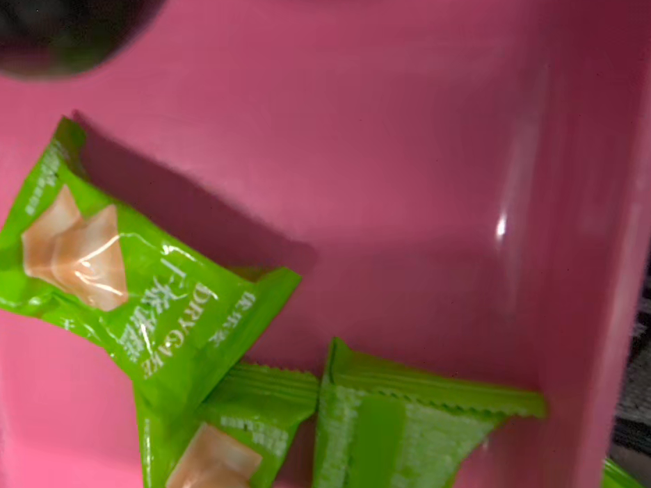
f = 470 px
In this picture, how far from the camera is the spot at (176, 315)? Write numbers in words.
Ten centimetres

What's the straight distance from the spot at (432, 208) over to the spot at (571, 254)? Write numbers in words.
Three centimetres

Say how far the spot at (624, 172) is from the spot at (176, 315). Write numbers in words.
Nine centimetres

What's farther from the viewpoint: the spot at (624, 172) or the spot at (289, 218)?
The spot at (289, 218)

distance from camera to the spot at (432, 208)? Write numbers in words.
Thirteen centimetres

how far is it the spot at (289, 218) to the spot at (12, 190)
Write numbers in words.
Eight centimetres

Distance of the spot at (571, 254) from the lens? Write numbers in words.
Eleven centimetres

